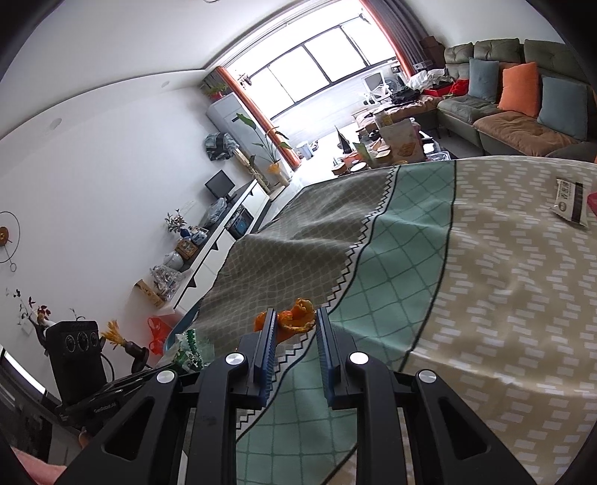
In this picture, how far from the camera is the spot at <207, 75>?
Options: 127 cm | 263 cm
263 cm
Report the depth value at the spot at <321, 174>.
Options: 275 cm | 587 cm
275 cm
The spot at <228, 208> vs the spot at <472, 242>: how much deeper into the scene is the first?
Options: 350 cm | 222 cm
222 cm
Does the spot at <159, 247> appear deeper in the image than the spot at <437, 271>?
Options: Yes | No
Yes
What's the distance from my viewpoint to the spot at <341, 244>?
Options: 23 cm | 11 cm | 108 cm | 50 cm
23 cm
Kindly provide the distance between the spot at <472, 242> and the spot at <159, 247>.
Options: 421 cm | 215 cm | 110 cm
215 cm
